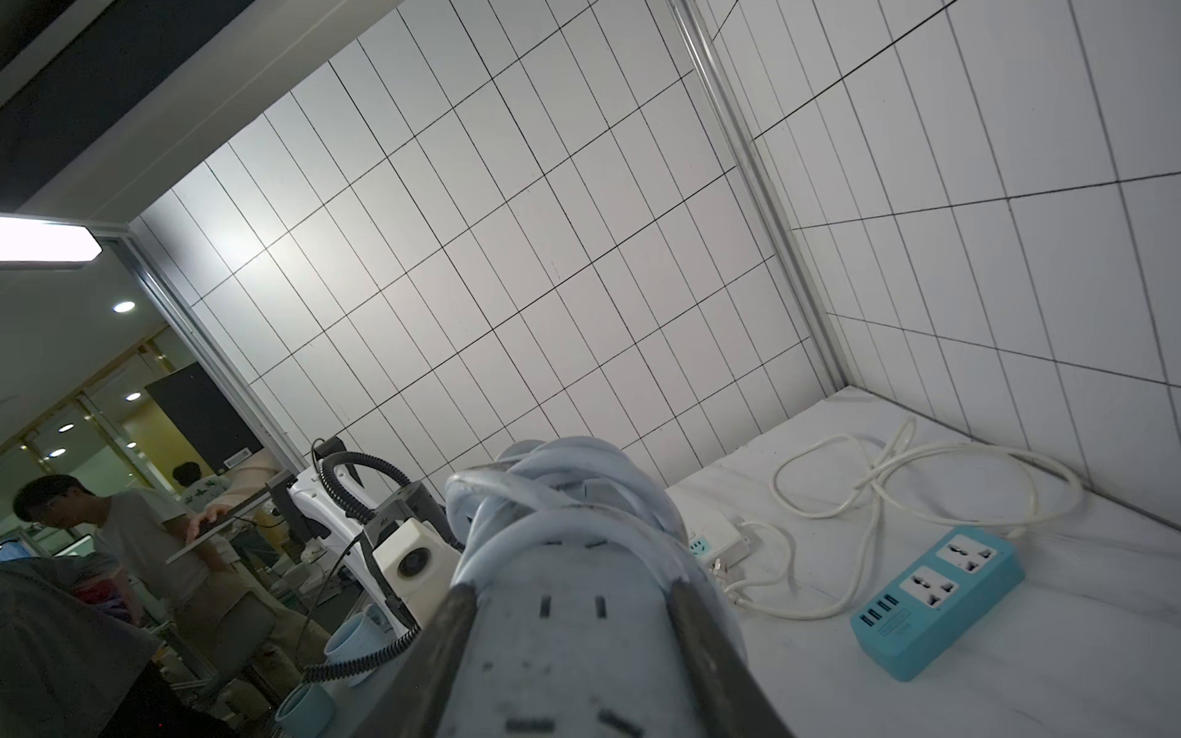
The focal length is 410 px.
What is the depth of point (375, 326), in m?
0.80
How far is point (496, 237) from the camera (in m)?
0.76
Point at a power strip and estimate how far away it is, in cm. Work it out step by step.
Position in the image: (949, 588)
Edge pixels: (871, 656), (1003, 539)
Size in the image = √((1003 − 871)² + (656 − 539)²) = 176 px
Real size ≈ 16.6 cm
Depth = focal length × real size / size in the image = 410 × 16.6 / 176 = 38.7 cm
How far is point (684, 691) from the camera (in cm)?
7.1
